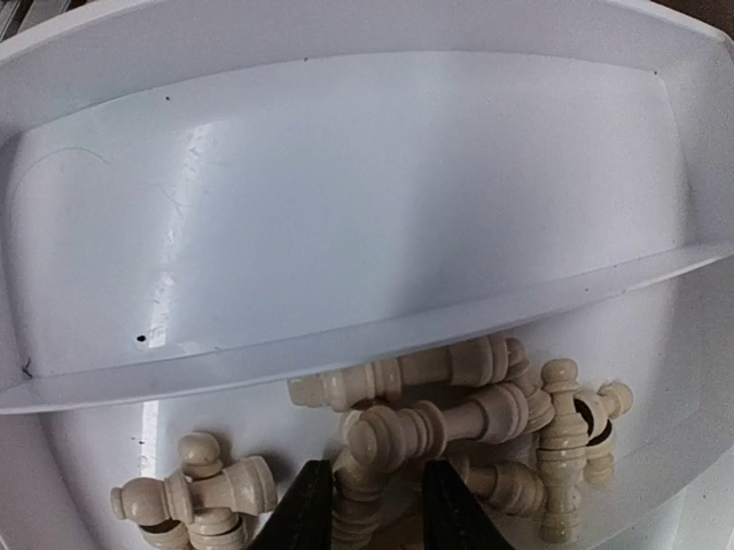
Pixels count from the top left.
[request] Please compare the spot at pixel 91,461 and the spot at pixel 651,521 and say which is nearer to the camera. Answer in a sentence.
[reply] When the spot at pixel 91,461 and the spot at pixel 651,521 are compared by distance to the camera, the closer is the spot at pixel 91,461.
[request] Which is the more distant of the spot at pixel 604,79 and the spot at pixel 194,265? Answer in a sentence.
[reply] Between the spot at pixel 604,79 and the spot at pixel 194,265, the greater distance from the camera belongs to the spot at pixel 604,79.
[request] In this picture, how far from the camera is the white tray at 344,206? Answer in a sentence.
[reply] The white tray at 344,206 appears at a camera distance of 10.2cm.
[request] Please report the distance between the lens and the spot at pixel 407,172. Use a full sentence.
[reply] The distance from the camera to the spot at pixel 407,172 comes out to 10.4cm.
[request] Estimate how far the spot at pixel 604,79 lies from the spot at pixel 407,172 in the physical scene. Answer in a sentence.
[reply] A string stretched from the spot at pixel 407,172 to the spot at pixel 604,79 would measure 9.2cm.
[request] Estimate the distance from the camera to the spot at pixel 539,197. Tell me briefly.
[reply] The spot at pixel 539,197 sits 11.2cm from the camera.
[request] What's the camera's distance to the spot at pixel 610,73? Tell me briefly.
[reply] The spot at pixel 610,73 sits 11.8cm from the camera.
